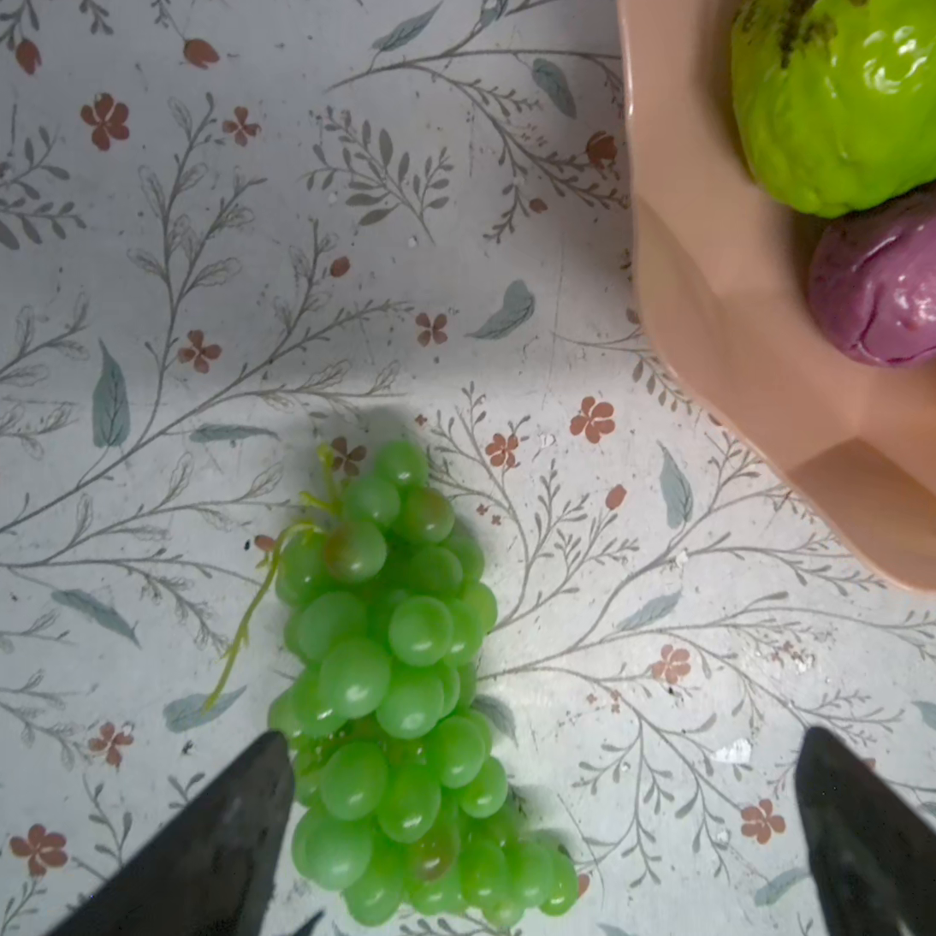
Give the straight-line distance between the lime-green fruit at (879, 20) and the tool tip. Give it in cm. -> roughly 17.4 cm
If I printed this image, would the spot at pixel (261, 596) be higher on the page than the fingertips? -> yes
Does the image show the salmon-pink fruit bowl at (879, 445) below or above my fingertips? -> above
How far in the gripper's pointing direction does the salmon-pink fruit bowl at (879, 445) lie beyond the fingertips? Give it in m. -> roughly 0.112 m
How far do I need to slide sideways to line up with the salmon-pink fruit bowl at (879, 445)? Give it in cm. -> 11.7 cm right
